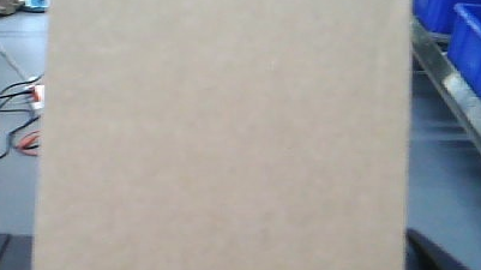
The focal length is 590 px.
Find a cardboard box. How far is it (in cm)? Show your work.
Position in the image: (222, 81)
Endpoints: (43, 122), (408, 134)
Apparent size = √((408 - 43)² + (134 - 122)²) = 365 px
True size ≈ 4.7 cm
Distance = focal length × true size / apparent size = 590 × 4.7 / 365 = 7.6 cm
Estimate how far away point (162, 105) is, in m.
0.075
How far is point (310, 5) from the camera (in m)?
0.077
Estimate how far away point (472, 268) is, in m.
1.376
